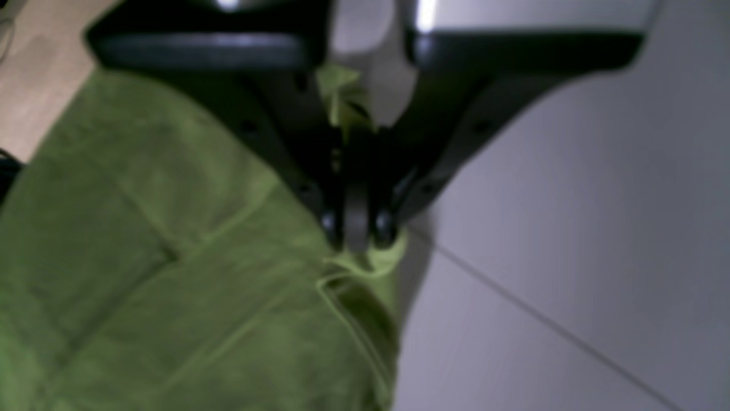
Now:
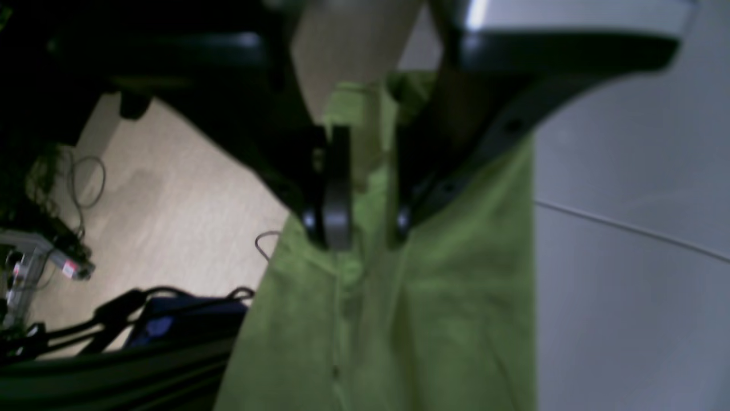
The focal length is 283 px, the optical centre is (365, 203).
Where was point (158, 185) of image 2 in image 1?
[54, 56]
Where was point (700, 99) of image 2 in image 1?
[409, 83]
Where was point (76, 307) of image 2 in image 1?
out of view
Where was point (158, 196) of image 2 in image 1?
[52, 67]
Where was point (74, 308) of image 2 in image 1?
out of view
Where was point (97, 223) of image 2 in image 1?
out of view
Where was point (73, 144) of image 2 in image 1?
out of view
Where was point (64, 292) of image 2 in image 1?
out of view
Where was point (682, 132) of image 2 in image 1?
[383, 104]
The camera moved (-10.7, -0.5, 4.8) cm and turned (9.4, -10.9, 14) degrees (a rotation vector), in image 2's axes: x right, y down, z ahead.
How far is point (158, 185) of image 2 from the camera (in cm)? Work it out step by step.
Same point in image 1: (54, 56)
Lens distortion: too large to triangulate
Depth: about 114.0 cm
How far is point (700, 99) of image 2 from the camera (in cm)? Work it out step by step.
Same point in image 1: (409, 83)
Lens distortion: small
Without the rotation = (409, 83) rotated by (-9.4, 10.9, -14) degrees = (437, 118)
Disparity in x = 437 - 700 = -263 px
Pixels from centre = 437 - 365 = 72 px
Depth = (focal length * move right - pixels from centre * move ahead) / disparity = (283 * (-10.7) - 72 * 4.8) / (-263) = (-3028.1 - 345.6) / (-263) = -3373.7 / (-263) = 12.8 cm
